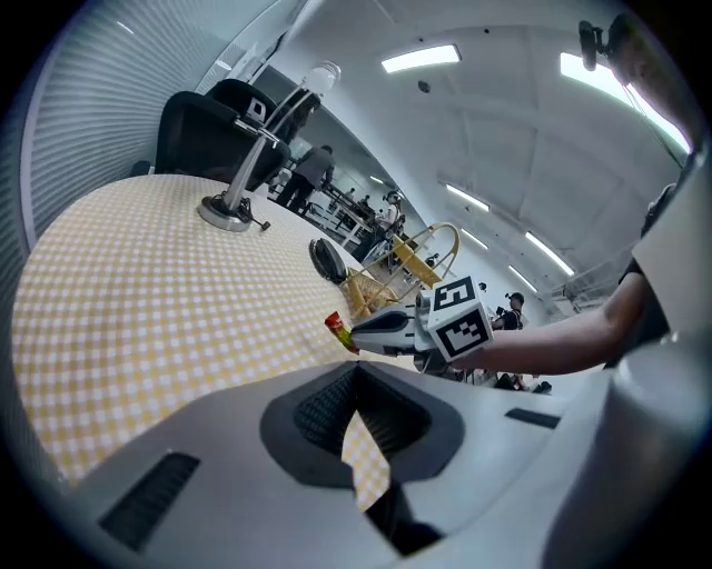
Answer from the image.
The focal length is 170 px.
**Question:** Could you tell me how far apart the sachet at (336, 330) and the spot at pixel (298, 280) really are in millimeters? Return JSON.
**Answer:** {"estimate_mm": 205}

**Question:** Could you tell me how far apart the spot at pixel (414, 350) and the spot at pixel (503, 216) really are in millimeters? Return JSON.
**Answer:** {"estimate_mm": 5402}

**Question:** Could you tell me how far apart the spot at pixel (356, 316) and the spot at pixel (348, 369) really are in millimeters? Return JSON.
**Answer:** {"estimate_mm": 314}

**Question:** Could you tell me how far apart the spot at pixel (312, 378) and the spot at pixel (395, 169) really are in millimeters? Return JSON.
**Answer:** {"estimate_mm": 4854}

**Question:** What's the z-distance of the sachet at (336, 330) from the camera in millimeters? Return JSON.
**Answer:** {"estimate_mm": 253}

**Question:** Compute the depth of the spot at pixel (414, 350) in camera coordinates. I need it in millimeters. Return JSON.
**Answer:** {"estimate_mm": 214}

**Question:** Relative to the camera, is the spot at pixel (312, 378) nearer than the spot at pixel (503, 216)? Return JSON.
**Answer:** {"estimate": true}

